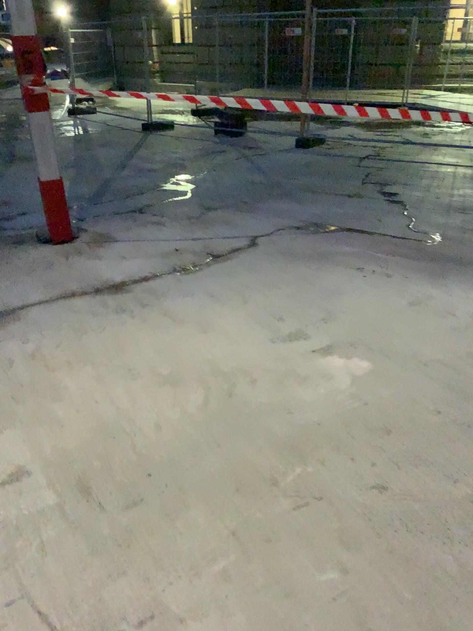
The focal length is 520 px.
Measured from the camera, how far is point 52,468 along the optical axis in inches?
79.0

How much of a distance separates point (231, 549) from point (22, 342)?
5.79 feet

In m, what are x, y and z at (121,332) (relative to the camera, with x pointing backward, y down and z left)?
(-2.99, 0.14, 0.66)

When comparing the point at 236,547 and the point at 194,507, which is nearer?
the point at 236,547

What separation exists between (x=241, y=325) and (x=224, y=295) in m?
0.43

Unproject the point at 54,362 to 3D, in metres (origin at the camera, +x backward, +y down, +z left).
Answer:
(-2.69, 0.28, 0.93)

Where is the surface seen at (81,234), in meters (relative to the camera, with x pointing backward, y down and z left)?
(-4.55, -0.65, 1.34)

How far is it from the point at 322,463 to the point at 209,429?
0.50 metres

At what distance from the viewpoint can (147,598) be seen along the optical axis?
5.00 feet

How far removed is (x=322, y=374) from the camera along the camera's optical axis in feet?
8.55

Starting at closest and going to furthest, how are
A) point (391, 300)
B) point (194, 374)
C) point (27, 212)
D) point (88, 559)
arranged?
point (88, 559)
point (194, 374)
point (391, 300)
point (27, 212)

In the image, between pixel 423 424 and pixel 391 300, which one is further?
pixel 391 300

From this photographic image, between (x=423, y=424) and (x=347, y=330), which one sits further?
(x=347, y=330)

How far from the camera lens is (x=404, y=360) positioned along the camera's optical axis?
271 centimetres

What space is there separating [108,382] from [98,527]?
887mm

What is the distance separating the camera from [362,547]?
5.52 feet

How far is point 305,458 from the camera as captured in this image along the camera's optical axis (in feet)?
6.76

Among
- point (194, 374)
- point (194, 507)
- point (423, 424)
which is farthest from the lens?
point (194, 374)

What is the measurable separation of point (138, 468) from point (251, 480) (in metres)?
0.44

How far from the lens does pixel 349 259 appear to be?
407cm

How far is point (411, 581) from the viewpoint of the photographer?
5.14 ft

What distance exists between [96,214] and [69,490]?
347 centimetres

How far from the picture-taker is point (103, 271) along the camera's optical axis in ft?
12.5
